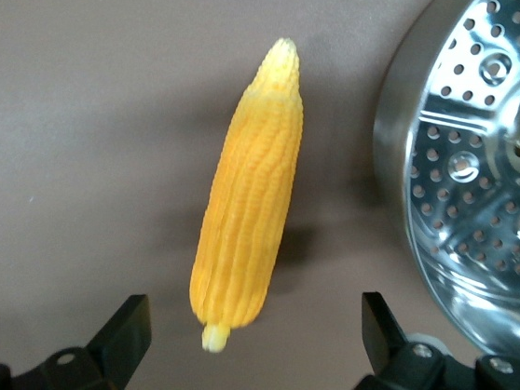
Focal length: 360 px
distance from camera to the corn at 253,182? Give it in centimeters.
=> The corn at 253,182 sits about 19.8 centimeters away.
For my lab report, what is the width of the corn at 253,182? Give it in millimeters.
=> Approximately 46 millimeters.
